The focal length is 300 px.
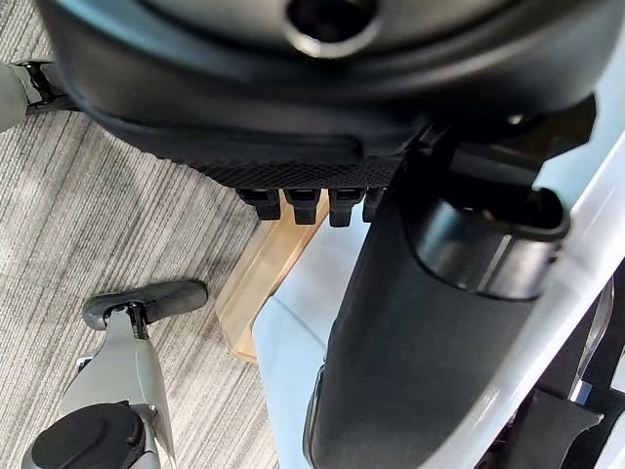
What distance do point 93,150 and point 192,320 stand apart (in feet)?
1.088

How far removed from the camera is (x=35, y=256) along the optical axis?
455mm

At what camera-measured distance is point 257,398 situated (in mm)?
711

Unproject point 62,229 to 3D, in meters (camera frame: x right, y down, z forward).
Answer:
(-0.410, -0.028, 0.457)

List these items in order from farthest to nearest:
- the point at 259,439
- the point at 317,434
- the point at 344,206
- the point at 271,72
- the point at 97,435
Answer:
the point at 259,439
the point at 97,435
the point at 344,206
the point at 317,434
the point at 271,72

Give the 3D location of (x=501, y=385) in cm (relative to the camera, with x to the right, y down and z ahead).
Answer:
(8.7, 6.9, 15.0)

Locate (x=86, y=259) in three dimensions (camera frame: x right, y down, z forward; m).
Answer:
(-0.392, 0.020, 0.481)

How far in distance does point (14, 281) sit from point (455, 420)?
0.644 metres

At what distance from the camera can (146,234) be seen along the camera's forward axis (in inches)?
19.71

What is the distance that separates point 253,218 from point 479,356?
1.759 feet

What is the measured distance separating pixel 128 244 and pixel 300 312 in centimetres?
34.8

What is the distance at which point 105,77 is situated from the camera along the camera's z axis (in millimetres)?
44

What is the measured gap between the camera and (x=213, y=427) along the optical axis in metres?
0.682

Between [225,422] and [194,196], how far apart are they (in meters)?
0.526

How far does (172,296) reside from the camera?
0.512 metres

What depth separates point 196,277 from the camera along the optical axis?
556mm

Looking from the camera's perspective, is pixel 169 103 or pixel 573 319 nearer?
pixel 169 103

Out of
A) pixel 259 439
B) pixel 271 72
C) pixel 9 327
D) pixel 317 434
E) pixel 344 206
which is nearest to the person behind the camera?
pixel 271 72

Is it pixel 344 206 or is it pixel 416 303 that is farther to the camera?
pixel 344 206

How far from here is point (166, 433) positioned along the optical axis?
0.266 m

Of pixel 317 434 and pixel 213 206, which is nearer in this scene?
pixel 317 434

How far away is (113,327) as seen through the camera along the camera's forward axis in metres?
0.430
